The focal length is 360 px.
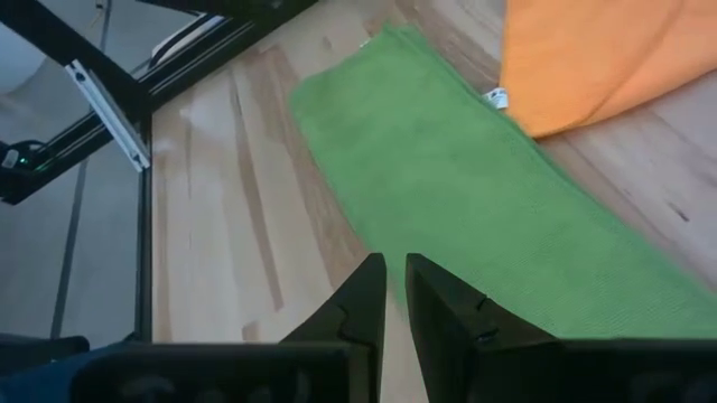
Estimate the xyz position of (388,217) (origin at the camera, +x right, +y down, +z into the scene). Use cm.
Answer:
(2.3, 1.2, 29.4)

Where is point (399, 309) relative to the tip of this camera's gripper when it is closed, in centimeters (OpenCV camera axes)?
(1.8, 5.7, 15.0)

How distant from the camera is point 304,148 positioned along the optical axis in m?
0.371

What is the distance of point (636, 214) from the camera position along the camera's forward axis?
0.226 meters

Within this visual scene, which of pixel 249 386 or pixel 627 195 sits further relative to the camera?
pixel 627 195

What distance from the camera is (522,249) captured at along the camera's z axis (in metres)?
0.244

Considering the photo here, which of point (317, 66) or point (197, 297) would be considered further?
point (317, 66)

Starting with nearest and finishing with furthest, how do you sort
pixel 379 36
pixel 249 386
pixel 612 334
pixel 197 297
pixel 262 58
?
1. pixel 249 386
2. pixel 612 334
3. pixel 197 297
4. pixel 379 36
5. pixel 262 58

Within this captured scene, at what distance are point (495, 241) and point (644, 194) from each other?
95 mm

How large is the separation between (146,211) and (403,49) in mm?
348

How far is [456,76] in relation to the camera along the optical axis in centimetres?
33.2

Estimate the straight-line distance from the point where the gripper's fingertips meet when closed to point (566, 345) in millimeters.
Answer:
72

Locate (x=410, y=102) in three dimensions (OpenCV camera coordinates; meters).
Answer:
(0.048, -0.094, 0.339)

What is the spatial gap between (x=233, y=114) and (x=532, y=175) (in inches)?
13.58

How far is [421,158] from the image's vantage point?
1.005ft

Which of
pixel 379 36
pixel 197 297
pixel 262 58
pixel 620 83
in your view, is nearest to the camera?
pixel 620 83

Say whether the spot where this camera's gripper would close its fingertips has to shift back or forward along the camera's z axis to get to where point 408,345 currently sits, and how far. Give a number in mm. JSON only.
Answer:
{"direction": "forward", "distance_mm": 137}

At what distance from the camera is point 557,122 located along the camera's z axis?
0.268 m

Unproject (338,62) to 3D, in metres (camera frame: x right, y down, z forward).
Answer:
(-0.023, -0.159, 0.410)

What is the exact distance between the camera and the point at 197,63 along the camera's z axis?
19.94 inches

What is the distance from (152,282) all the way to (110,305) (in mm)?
67

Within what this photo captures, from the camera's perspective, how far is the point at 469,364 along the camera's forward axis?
0.206 feet

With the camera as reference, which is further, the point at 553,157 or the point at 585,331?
the point at 553,157

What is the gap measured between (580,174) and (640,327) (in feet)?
0.336

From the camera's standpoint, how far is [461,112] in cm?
31.2

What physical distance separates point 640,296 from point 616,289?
11mm

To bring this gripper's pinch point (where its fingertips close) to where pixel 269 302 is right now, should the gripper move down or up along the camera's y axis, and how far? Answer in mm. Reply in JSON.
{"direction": "down", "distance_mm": 65}
